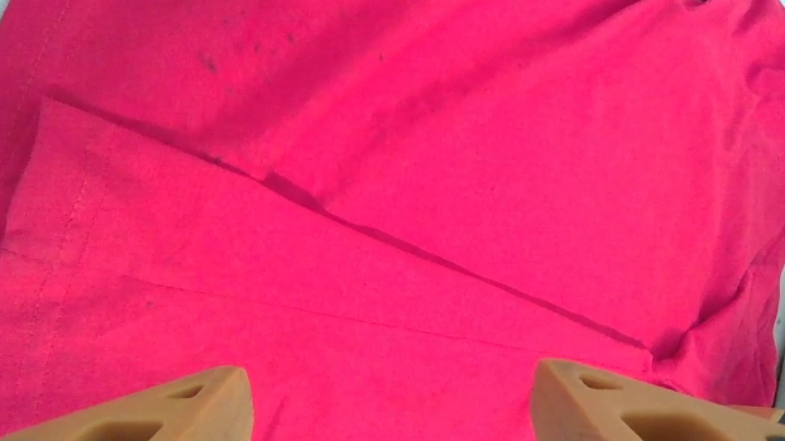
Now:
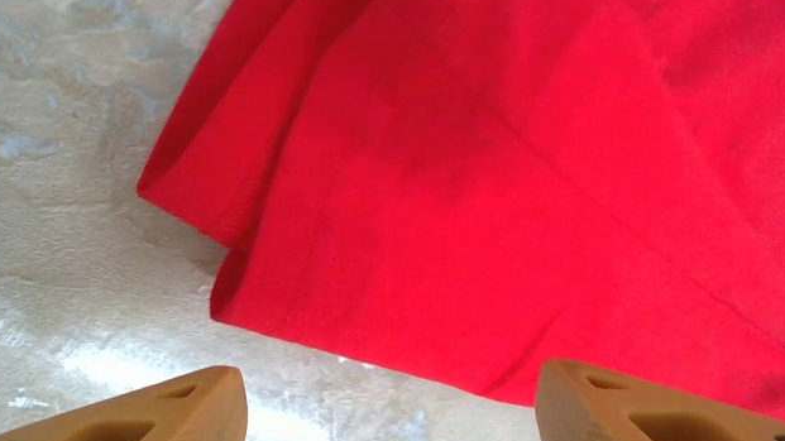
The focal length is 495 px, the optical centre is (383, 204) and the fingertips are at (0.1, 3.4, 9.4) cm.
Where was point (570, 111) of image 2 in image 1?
[224, 257]
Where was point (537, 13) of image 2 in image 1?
[162, 203]
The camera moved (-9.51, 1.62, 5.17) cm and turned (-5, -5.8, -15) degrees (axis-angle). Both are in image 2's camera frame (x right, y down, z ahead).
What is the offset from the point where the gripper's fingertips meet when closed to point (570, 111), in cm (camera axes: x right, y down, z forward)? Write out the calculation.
Match in image 1: (224, 257)
Lens distortion: small
Without the rotation = (224, 257) rotated by (5, 5.8, 15) degrees = (275, 178)
Shift in x = 275 - 570 = -295 px
Pixels from centre = 275 - 383 = -108 px
Depth = (focal length * move right - pixels from centre * move ahead) / shift = (495 * (-9.51) - (-108) * 5.17) / (-295) = (-4707.45 - (-558.36)) / (-295) = -4149.09 / (-295) = 14.1 cm
Right of the camera = (x - centre x) * depth / focal length = (570 - 383) * 14.1 / 495 = 5.3 cm
Down from the camera = (y - centre y) * depth / focal length = (111 - 204) * 14.1 / 495 = -2.6 cm
From the fingertips = (right, down, depth) - fingertips = (5.3, -2.6, 14.1) - (0.1, 3.4, 9.4) = (5.2, -6.0, 4.7) cm
Is that point where the fingertips would close? no
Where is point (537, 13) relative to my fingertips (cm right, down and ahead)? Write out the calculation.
Match in image 1: (162, 203)
Lens distortion: small
Without the rotation = (162, 203) rotated by (5, 5.8, 15) degrees = (231, 112)
Shift in x = 231 - 537 = -306 px
Pixels from centre = 231 - 383 = -152 px
Depth = (focal length * move right - pixels from centre * move ahead) / shift = (495 * (-9.51) - (-152) * 5.17) / (-306) = (-4707.45 - (-785.84)) / (-306) = -3921.61 / (-306) = 12.8 cm
Right of the camera = (x - centre x) * depth / focal length = (537 - 383) * 12.8 / 495 = 4.0 cm
Down from the camera = (y - centre y) * depth / focal length = (13 - 204) * 12.8 / 495 = -4.9 cm
From the fingertips = (right, down, depth) - fingertips = (4.0, -4.9, 12.8) - (0.1, 3.4, 9.4) = (3.9, -8.3, 3.4) cm
Is that point where the fingertips would close? no
